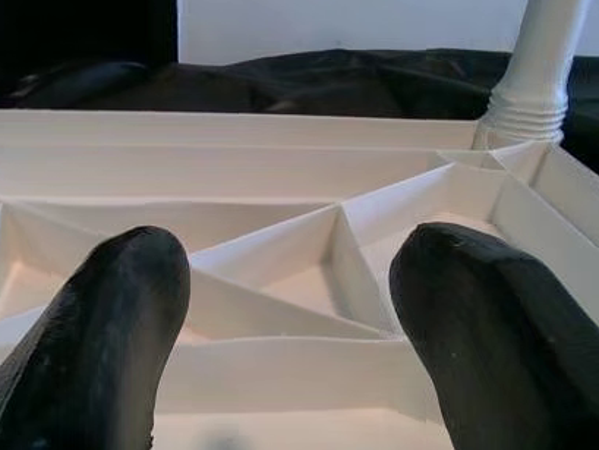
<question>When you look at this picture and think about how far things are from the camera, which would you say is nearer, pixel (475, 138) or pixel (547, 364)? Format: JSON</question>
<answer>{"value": "pixel (547, 364)"}</answer>
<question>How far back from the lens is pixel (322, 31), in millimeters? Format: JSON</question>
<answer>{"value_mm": 673}</answer>
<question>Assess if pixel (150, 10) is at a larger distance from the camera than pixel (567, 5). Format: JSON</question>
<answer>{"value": true}</answer>
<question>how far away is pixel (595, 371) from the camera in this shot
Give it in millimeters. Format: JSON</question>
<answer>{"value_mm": 64}</answer>
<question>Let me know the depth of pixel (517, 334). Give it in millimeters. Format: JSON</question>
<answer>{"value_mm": 69}</answer>
